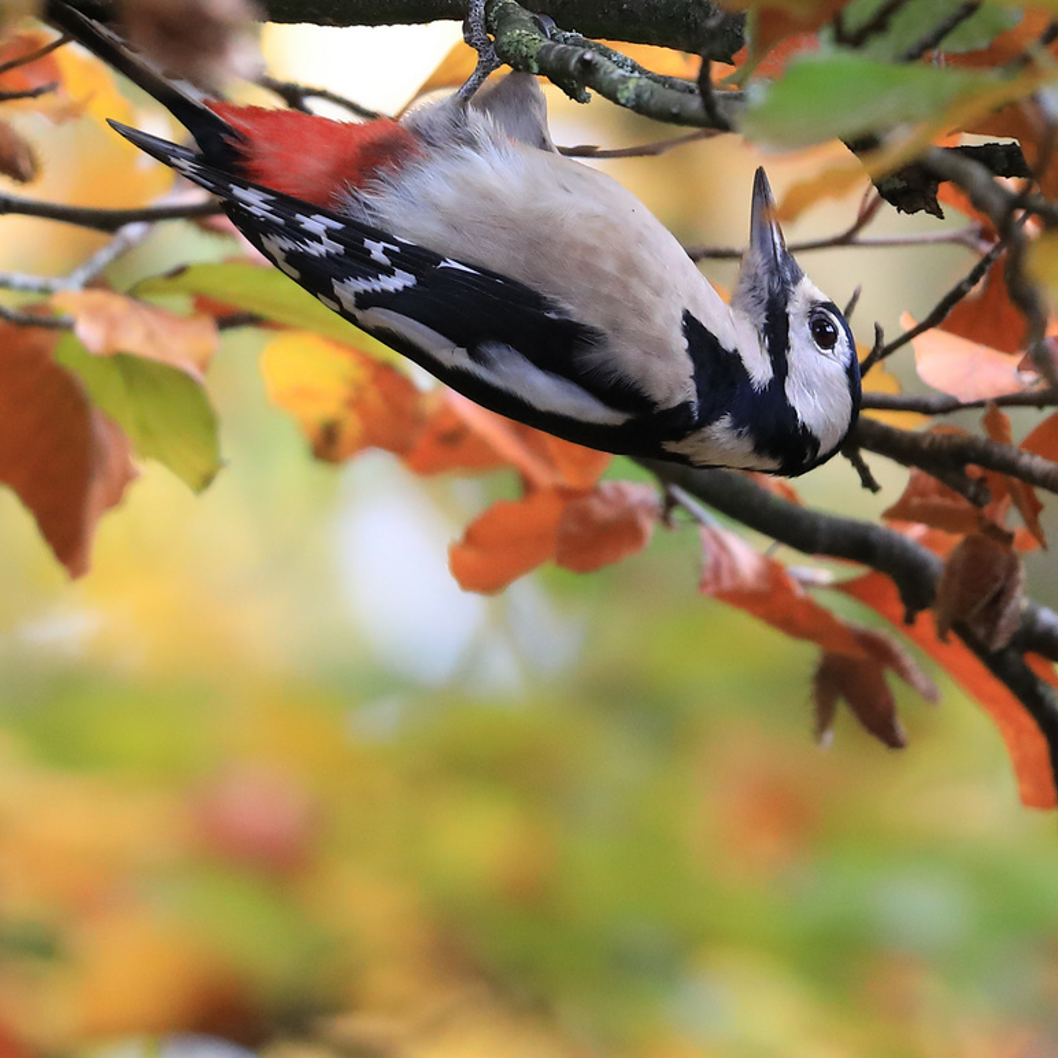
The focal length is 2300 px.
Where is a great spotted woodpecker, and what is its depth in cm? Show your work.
Pixel: (531, 277)
Edge pixels: (126, 69), (851, 420)
Apparent span = sqrt((851 - 126)^2 + (420 - 69)^2) = 805 px
Actual span: about 21.2 cm
Depth = focal length * actual span / apparent span = 2300 * 21.2 / 805 = 60.6 cm
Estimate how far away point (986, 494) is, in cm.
55.3
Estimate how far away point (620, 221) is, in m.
0.603
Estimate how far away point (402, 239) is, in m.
0.608
